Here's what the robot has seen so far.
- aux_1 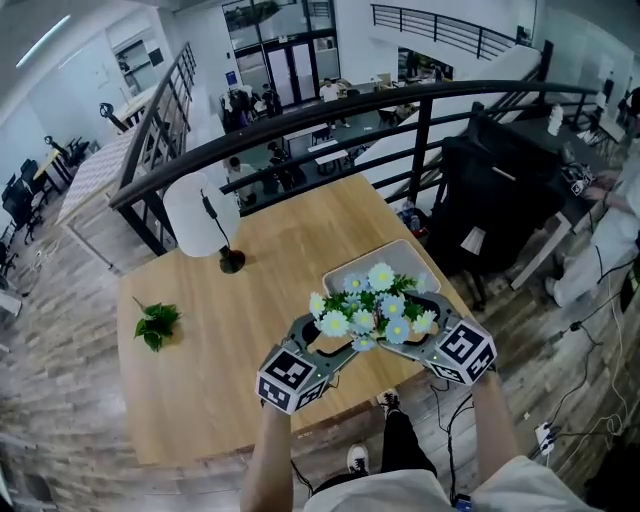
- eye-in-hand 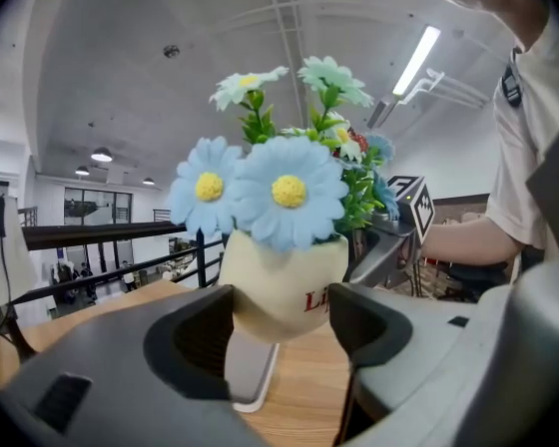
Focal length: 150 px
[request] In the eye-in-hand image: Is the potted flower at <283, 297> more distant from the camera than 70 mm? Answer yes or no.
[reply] yes
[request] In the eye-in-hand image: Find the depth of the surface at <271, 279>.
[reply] 104 mm
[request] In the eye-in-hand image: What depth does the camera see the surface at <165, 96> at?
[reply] 2004 mm
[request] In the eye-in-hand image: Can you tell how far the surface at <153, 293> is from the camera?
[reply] 481 mm
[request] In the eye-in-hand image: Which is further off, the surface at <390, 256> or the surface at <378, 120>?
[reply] the surface at <378, 120>
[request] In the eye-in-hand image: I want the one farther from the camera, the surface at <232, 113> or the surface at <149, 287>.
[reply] the surface at <232, 113>
